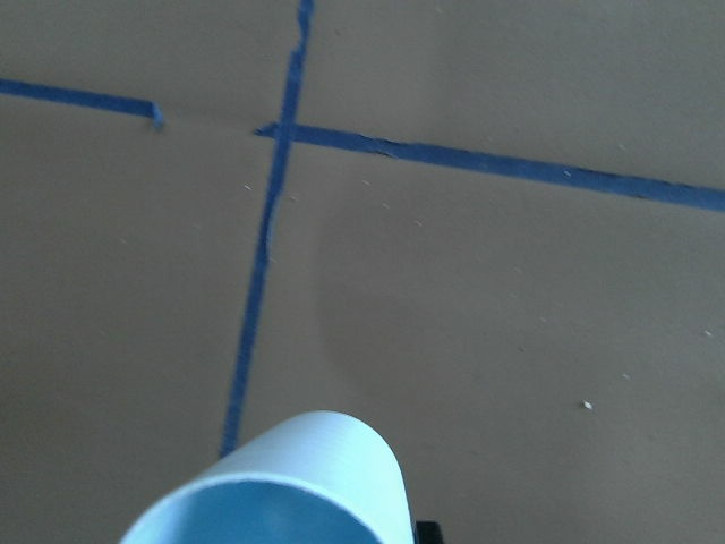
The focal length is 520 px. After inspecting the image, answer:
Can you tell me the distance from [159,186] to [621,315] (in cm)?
29.5

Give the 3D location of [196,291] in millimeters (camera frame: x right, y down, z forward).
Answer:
(-111, 14, 346)

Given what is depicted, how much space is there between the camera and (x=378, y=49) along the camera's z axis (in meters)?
0.310

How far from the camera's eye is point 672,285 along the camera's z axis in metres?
0.276

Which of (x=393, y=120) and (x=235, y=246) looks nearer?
(x=393, y=120)

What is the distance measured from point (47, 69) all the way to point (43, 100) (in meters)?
0.022

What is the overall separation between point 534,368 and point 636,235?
0.297 ft

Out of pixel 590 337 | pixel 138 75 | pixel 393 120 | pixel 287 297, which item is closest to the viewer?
pixel 590 337

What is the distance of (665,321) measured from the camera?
10.91 inches

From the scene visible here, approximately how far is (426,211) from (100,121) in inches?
9.26

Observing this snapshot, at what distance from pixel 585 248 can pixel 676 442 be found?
11.3 cm

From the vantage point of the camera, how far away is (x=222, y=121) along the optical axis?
33.7 centimetres

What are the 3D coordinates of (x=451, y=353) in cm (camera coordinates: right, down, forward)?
(5.1, 4.8, 30.6)

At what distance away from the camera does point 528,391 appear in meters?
0.296

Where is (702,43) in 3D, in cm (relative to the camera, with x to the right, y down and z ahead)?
(17.4, -11.7, 26.8)

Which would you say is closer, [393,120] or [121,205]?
[393,120]

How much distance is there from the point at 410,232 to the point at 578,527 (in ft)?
0.625

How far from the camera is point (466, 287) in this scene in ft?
0.993

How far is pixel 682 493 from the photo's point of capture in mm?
278

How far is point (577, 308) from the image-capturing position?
0.945 feet

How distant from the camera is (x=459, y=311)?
0.997 ft

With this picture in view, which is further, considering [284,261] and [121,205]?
[121,205]

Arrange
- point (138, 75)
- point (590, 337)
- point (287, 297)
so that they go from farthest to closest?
point (138, 75) > point (287, 297) > point (590, 337)
